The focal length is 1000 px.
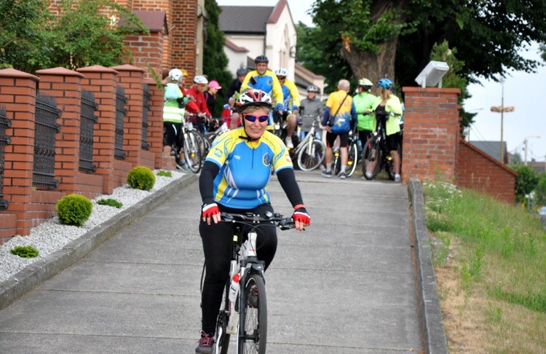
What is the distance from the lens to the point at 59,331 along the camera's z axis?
300 inches

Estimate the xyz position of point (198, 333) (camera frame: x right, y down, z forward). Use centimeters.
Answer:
(-58, 121, 772)

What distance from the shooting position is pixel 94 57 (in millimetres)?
17109

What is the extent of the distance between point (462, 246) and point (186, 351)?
15.0 feet

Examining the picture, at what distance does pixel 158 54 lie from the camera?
18438 millimetres

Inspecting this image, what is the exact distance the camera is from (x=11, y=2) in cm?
1240

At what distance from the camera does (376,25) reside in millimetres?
27938

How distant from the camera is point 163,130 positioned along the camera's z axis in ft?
57.9

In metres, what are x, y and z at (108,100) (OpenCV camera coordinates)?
(-2.29, -1.06, 13.81)

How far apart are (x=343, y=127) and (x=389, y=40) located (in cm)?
1128

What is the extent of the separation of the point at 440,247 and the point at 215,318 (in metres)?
4.64

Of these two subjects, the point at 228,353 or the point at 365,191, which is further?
the point at 365,191

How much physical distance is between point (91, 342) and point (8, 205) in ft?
11.4

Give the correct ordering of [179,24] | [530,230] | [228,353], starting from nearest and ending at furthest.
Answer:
1. [228,353]
2. [530,230]
3. [179,24]

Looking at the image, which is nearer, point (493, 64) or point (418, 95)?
point (418, 95)

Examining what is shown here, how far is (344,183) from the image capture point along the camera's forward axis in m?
17.4

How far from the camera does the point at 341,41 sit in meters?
31.6

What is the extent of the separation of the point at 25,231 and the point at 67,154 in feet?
6.54

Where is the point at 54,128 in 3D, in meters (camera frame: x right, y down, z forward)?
(-2.59, -0.57, 11.79)

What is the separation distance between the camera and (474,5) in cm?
2995

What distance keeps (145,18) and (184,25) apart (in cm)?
959

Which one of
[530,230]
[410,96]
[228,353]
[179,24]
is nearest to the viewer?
[228,353]

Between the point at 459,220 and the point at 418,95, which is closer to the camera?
the point at 459,220
